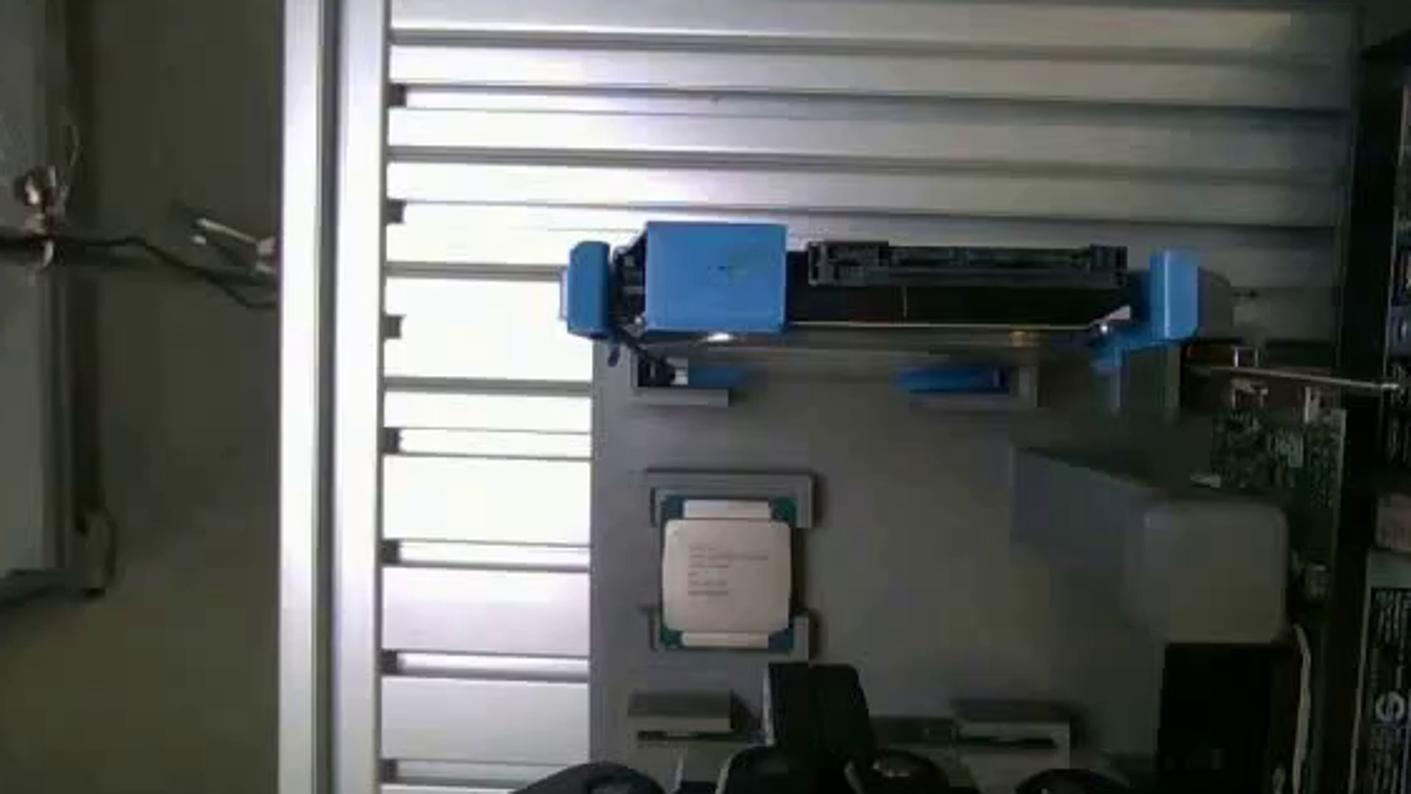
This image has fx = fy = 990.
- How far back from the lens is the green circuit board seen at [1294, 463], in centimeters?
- 26.9 cm.
